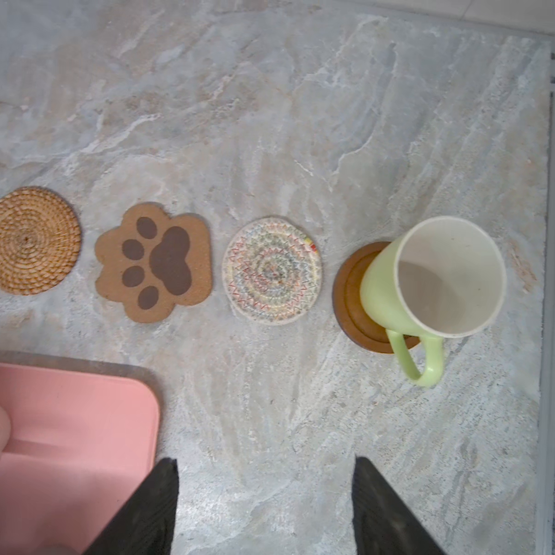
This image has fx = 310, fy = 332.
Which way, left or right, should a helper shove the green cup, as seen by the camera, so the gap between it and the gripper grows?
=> right
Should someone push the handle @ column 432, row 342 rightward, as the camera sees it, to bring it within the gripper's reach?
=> no
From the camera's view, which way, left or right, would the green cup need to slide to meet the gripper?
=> left
